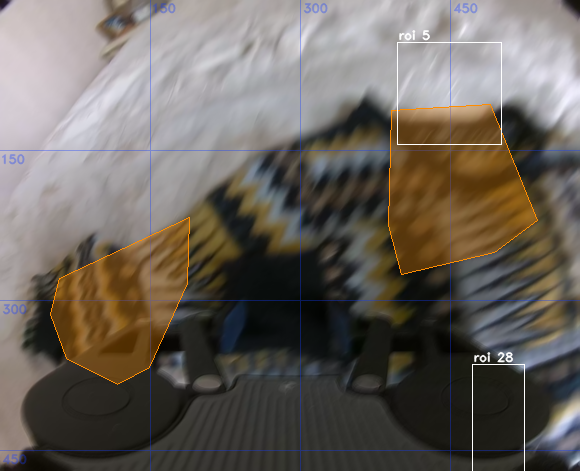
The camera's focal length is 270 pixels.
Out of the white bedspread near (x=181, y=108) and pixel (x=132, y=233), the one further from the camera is the white bedspread near (x=181, y=108).
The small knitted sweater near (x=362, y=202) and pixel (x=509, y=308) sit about 112 mm from each other.
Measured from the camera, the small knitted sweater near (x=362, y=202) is 159 mm away.
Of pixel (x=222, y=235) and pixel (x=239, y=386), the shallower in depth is pixel (x=239, y=386).
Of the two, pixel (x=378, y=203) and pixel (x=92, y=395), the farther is pixel (x=378, y=203).
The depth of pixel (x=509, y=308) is 111 mm.
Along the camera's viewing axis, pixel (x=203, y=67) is 274 mm out.
